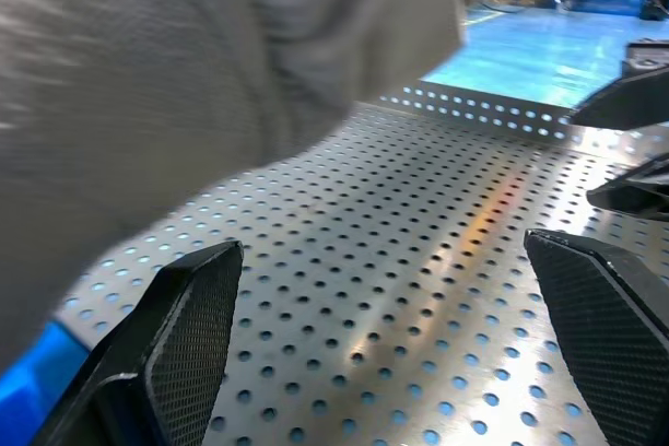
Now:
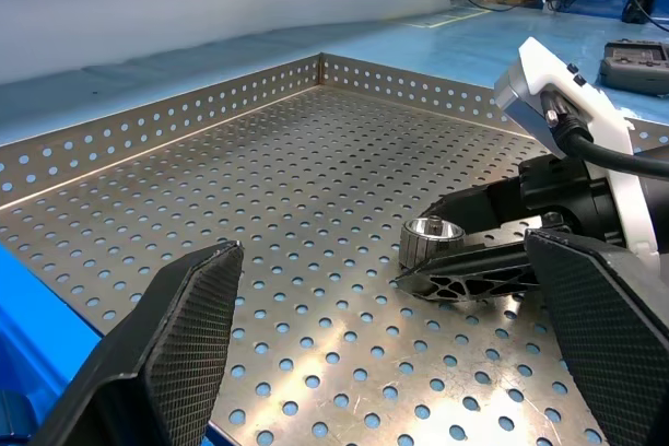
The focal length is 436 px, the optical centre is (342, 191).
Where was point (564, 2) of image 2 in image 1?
[579, 1]
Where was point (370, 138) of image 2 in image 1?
[390, 153]
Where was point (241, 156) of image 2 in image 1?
[260, 176]
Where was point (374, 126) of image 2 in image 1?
[394, 140]
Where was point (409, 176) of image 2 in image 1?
[433, 193]
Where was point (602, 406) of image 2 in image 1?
on the gripper
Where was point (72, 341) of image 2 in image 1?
hidden
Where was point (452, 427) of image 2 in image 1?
out of view
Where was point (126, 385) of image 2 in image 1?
on the gripper
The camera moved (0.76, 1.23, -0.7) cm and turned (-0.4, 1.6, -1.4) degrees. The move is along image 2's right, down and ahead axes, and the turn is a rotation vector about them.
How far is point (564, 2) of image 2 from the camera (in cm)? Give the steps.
Match in image 1: (579, 1)
Lens distortion: small
Corrected for the turn = (579, 1) rotated by (0.4, -1.6, 1.4) degrees = (569, 6)
Shift in x = 569 − 564 = 5 px, too small to triangulate
Depth by eye ≈ 114.7 cm
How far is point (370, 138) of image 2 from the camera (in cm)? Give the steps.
Match in image 1: (390, 153)
Lens distortion: small
Corrected for the turn = (390, 153) rotated by (0.4, -1.6, 1.4) degrees = (379, 151)
Shift in y = 151 − 138 = 13 px
Pixels from centre = 151 − 191 = -40 px
Depth = (focal length × move down − pixels from centre × move ahead) ÷ shift = (436 × 1.23 − (-40) × (-0.7)) ÷ 13 = (536.28 − 28) ÷ 13 = 508.28 ÷ 13 = 39.1 cm
